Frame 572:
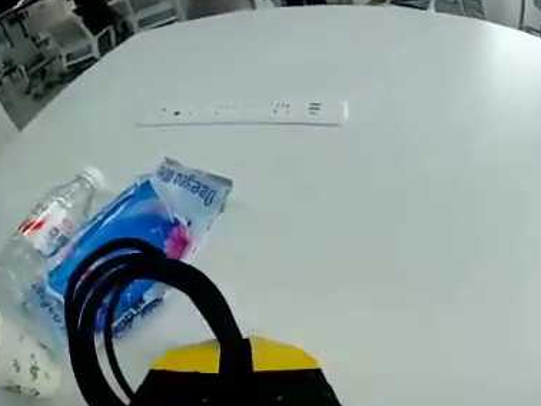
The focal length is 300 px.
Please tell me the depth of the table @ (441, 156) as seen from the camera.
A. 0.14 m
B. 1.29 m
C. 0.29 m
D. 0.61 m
C.
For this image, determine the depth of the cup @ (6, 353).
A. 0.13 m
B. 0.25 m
A.
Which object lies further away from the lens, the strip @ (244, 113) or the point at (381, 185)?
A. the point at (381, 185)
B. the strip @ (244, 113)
B.
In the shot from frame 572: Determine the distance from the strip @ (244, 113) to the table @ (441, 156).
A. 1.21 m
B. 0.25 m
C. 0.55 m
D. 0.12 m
B.
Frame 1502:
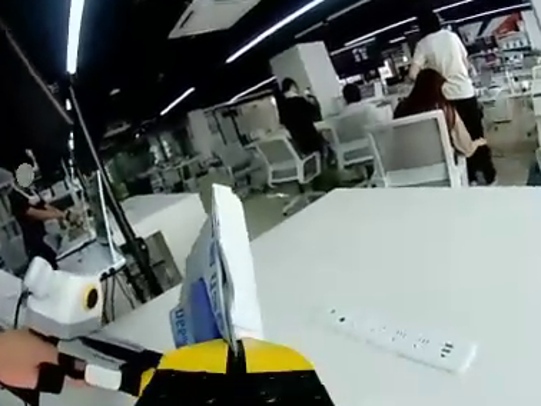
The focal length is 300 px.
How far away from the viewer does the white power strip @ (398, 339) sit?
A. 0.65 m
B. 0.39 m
B.
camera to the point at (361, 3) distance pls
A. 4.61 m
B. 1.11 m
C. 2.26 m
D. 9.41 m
A.
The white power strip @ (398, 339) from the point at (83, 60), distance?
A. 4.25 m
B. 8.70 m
A.
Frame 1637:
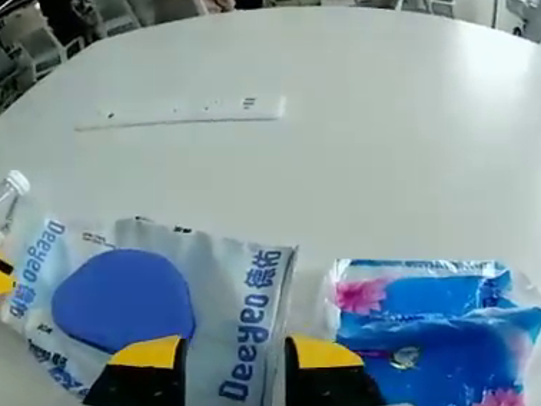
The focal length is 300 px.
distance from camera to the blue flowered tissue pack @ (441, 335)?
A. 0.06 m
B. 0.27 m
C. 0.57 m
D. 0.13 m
D.
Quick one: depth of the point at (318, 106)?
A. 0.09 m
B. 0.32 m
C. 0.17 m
B.
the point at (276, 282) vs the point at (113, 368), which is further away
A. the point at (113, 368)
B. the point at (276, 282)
B.
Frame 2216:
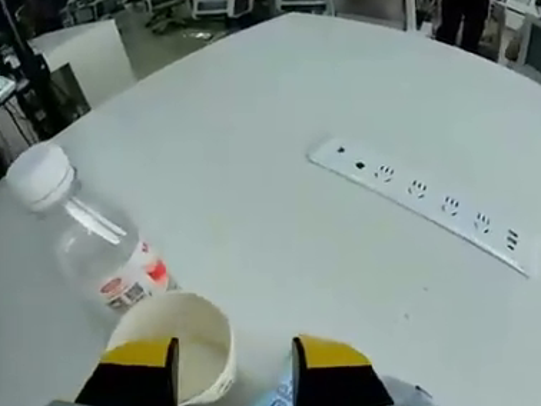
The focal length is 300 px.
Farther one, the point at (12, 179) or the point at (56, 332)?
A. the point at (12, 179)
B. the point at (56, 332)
B.
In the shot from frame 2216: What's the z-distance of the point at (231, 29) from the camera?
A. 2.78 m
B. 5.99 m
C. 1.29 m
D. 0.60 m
A.
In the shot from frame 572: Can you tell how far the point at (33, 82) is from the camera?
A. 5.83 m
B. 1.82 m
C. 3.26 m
C.
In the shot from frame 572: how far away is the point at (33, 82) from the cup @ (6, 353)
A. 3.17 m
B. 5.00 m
B.
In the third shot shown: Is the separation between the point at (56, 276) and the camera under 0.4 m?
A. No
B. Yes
B.
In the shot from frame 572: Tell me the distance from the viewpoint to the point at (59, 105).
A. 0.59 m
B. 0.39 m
A.
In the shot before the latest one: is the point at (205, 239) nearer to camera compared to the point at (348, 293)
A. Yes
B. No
B.
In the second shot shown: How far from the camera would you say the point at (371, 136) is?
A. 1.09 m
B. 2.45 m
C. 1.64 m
C.
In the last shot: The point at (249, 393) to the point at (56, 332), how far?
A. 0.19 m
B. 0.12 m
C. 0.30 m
A.
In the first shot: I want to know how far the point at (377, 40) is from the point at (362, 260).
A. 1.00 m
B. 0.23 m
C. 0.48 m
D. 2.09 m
C.
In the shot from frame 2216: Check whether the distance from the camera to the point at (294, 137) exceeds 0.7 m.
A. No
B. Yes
A.
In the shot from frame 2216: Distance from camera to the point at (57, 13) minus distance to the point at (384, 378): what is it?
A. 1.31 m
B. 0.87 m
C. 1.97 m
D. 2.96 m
D.
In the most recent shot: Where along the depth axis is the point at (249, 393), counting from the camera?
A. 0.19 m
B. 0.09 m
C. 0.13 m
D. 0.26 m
A.
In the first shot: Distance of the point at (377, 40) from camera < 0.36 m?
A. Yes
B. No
B.
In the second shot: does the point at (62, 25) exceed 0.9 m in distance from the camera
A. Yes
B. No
A.
